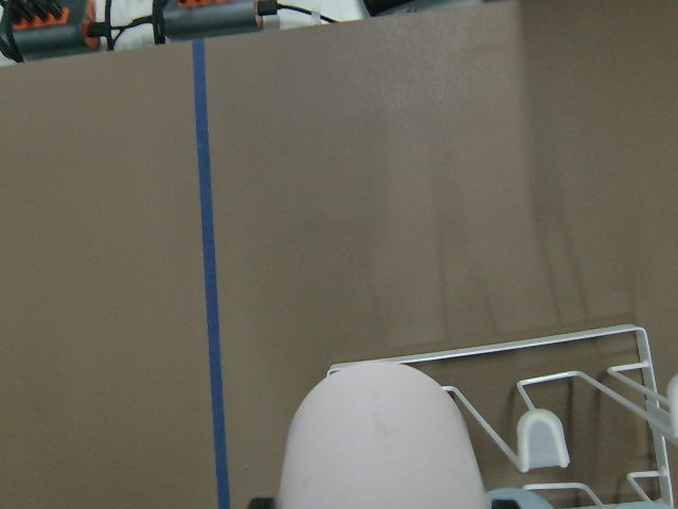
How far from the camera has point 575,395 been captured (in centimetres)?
35.7

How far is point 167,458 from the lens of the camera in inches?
15.59

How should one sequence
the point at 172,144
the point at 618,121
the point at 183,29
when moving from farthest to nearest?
1. the point at 183,29
2. the point at 172,144
3. the point at 618,121

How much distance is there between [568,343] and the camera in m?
0.357

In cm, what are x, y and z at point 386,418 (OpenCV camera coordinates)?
(1.5, 5.5, 16.2)

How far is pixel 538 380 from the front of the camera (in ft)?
1.176

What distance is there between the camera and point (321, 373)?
38.0 centimetres

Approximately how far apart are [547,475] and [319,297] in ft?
0.700

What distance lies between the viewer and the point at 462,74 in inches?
14.36

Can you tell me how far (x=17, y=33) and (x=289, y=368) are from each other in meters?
0.423

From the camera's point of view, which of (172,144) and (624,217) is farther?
(172,144)

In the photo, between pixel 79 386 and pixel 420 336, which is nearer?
pixel 420 336

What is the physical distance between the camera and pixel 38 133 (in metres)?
0.406

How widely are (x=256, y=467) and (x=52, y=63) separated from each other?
0.369 meters

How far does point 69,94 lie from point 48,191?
8.1 cm

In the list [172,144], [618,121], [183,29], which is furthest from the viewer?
[183,29]

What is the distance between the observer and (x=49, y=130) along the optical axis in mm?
405

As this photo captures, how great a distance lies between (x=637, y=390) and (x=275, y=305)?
27.3 centimetres

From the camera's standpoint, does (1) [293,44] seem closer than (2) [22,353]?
Yes

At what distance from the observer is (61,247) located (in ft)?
1.329

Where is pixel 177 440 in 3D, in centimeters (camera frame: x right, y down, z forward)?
(-13.1, 15.1, 39.5)

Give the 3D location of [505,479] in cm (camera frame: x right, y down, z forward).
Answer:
(12.3, 16.9, 36.4)

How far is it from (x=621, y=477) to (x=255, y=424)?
274 millimetres
